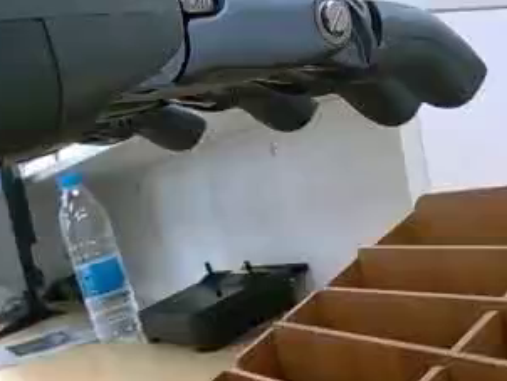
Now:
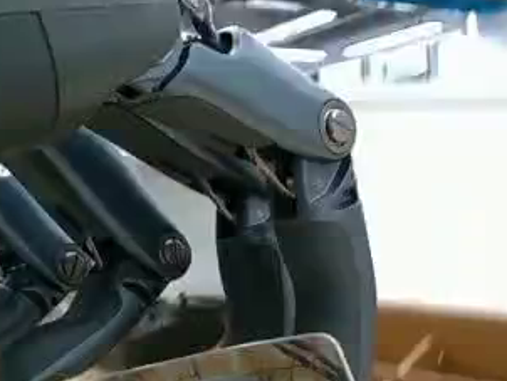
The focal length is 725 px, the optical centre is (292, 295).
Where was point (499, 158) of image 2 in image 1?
out of view
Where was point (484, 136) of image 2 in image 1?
out of view
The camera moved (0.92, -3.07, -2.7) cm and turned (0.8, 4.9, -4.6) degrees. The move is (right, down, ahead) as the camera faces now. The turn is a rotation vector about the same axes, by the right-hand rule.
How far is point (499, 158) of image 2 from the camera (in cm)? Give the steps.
In image 1: out of view, so can't triangulate
Depth ≈ 46.8 cm
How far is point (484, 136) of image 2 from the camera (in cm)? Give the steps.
In image 1: out of view, so can't triangulate
Depth ≈ 46.2 cm
